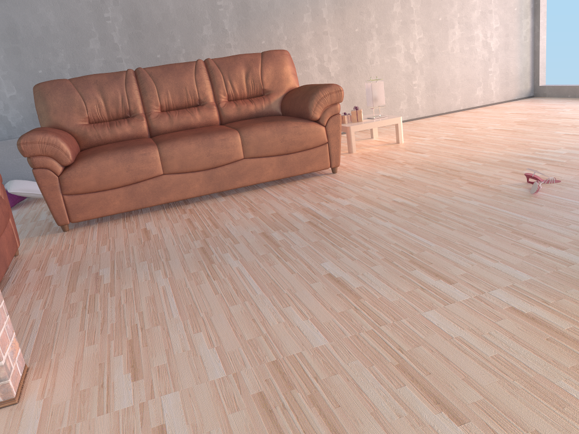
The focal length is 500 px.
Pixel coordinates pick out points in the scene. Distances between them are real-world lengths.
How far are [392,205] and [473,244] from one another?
744mm

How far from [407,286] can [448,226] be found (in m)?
0.65

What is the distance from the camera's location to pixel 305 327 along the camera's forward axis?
5.48 ft

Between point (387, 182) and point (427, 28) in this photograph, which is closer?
point (387, 182)

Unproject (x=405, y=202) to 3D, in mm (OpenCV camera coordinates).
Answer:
(661, -85, 2851)

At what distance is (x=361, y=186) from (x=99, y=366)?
7.01 ft

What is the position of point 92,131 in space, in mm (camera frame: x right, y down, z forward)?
(-1456, -633, 3705)

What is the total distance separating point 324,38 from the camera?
5271mm

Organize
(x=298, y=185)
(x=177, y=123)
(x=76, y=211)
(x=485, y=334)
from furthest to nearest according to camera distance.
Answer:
1. (x=177, y=123)
2. (x=298, y=185)
3. (x=76, y=211)
4. (x=485, y=334)

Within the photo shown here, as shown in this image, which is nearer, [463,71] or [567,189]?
[567,189]

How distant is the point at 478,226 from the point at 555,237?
0.34 metres

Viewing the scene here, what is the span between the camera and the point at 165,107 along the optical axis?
12.9ft

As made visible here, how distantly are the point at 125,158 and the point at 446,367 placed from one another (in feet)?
8.26

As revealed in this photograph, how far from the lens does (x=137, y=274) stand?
7.71 feet

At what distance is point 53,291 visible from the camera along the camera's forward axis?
2.29 metres

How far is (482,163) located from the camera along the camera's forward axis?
3.47 metres

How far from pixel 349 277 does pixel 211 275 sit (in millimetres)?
624

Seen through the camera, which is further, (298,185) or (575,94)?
(575,94)

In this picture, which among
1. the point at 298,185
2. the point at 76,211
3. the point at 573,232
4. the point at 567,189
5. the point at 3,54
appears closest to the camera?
the point at 573,232

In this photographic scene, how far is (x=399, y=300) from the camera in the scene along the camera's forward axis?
176 centimetres

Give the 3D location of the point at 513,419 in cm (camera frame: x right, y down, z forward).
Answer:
(51, 46, 115)

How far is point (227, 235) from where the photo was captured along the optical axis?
2.71 m

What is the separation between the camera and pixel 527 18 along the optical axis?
603 centimetres
